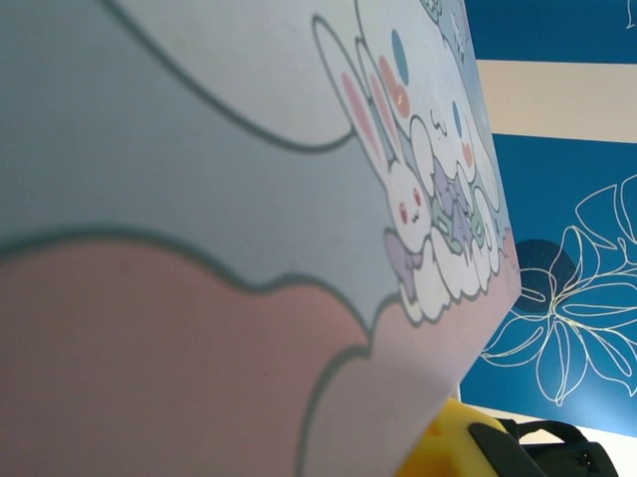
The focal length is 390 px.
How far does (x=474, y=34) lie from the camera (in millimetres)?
599

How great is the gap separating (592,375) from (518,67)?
47.0 centimetres

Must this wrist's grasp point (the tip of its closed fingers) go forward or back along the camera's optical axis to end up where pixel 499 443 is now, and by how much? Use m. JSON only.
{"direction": "back", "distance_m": 0.036}

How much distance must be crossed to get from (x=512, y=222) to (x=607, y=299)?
17.2cm

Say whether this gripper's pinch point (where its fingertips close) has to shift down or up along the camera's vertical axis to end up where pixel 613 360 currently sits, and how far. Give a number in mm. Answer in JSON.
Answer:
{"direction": "down", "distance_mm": 145}

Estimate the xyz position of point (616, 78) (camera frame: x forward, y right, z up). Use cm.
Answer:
(55.8, 42.8, 22.8)

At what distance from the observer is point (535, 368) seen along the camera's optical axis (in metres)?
0.583

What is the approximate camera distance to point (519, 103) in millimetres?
586

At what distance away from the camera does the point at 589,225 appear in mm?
566

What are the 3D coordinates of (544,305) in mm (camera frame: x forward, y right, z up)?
(580, 337, -104)

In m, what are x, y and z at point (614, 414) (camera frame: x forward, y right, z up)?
(0.560, 0.426, -0.258)

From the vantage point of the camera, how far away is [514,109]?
0.588 m

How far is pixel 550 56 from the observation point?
57.6 centimetres

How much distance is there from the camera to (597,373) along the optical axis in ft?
1.850

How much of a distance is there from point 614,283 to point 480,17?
44.5cm

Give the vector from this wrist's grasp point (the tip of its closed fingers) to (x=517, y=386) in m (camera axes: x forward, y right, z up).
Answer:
(0.495, 0.298, -0.193)

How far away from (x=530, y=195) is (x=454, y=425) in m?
0.607

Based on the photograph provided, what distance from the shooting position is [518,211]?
58.8cm

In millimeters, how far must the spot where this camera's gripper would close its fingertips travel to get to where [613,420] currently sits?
671

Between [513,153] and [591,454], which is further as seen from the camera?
[513,153]

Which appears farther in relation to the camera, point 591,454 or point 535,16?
point 535,16

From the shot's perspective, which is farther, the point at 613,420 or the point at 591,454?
the point at 613,420

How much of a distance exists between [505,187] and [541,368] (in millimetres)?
277

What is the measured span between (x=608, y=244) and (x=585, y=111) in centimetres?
19.7

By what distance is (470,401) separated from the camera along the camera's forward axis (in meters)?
0.604
